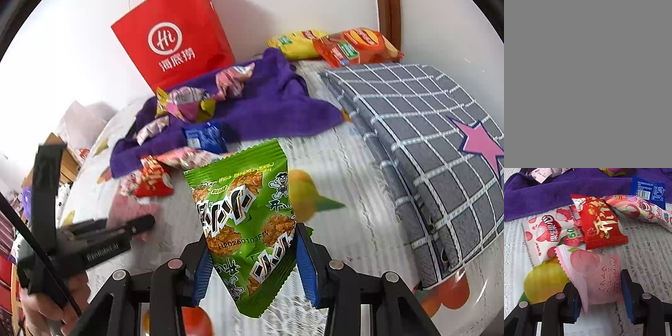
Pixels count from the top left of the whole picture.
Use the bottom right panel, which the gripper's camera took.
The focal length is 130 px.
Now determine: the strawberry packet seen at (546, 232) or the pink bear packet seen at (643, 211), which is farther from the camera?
pink bear packet
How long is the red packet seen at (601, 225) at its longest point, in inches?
2.3
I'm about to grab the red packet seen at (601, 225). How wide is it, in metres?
0.041
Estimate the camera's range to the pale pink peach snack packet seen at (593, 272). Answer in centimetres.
10.1
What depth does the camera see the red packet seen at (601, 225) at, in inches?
5.1
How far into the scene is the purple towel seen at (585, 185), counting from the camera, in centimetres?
14.5
